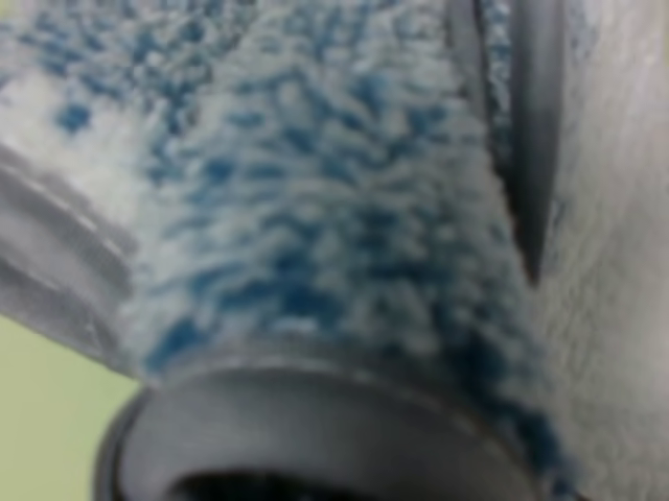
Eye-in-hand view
### How far is the spot at x=0, y=390 from me, looking through this camera?
About 8.4 inches.

### What's the distance to the spot at x=77, y=410 from the camera position?
About 8.5 inches.

### camera to the spot at x=56, y=472 distance pls
About 8.6 inches.

### What's the z-distance of the spot at x=59, y=382 from the camera?
About 8.4 inches.

### I want to know how far the spot at x=63, y=367 is from the camera.
About 8.4 inches.

### Please tell me the depth of the spot at x=72, y=364 as seen from the camera.
About 8.4 inches.

### Where along the depth axis is the spot at x=39, y=460, counting from the camera?
About 8.5 inches.

